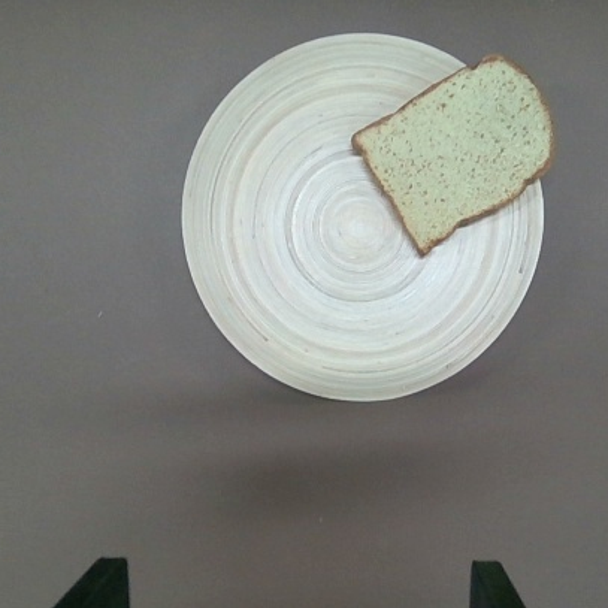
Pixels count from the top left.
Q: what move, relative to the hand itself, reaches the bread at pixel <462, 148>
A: 10.9 cm right; 20.0 cm up; 32.0 cm forward
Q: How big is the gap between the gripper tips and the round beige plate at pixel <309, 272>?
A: 37.4 cm
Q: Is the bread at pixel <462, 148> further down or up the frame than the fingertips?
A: up
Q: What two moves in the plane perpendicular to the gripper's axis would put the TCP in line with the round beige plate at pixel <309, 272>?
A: 1.6 cm left; 10.2 cm up
